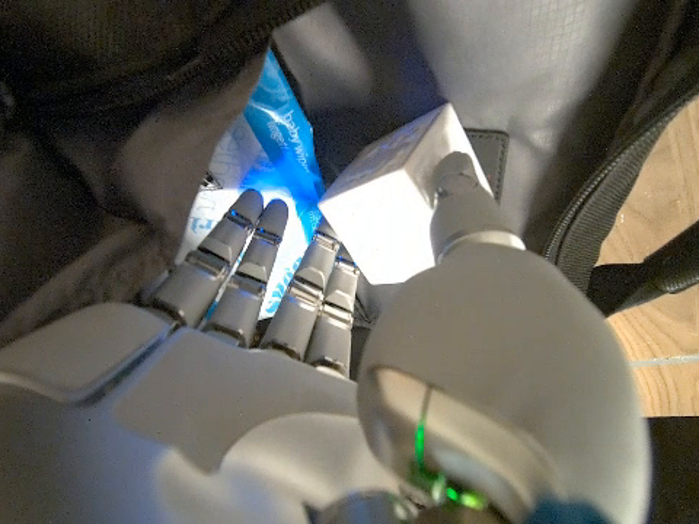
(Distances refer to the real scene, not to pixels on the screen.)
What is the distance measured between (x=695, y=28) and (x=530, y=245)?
3.49 inches

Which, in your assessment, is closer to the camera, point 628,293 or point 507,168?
point 507,168

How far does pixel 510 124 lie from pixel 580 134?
0.026 m

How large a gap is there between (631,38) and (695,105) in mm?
133

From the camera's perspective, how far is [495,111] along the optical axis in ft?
0.461

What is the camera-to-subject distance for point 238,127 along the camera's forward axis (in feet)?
0.487

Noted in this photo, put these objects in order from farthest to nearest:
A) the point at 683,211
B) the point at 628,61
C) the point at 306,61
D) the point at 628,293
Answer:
the point at 683,211 → the point at 628,293 → the point at 306,61 → the point at 628,61

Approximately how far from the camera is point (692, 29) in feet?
0.382

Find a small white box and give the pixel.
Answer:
(393, 204)

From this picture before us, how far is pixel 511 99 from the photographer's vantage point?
0.446 ft

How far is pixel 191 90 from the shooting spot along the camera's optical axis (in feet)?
0.297

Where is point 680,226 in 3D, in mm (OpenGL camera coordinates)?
(238, 23, -262)

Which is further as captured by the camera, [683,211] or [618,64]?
[683,211]

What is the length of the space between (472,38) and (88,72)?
4.96 inches

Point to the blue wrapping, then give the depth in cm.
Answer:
(281, 139), 15.4 cm

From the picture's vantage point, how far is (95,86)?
0.290 feet

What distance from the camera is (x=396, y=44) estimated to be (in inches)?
5.26

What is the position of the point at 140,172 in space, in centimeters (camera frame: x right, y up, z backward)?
(-6.3, 2.5, -9.2)

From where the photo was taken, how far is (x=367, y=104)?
156 mm
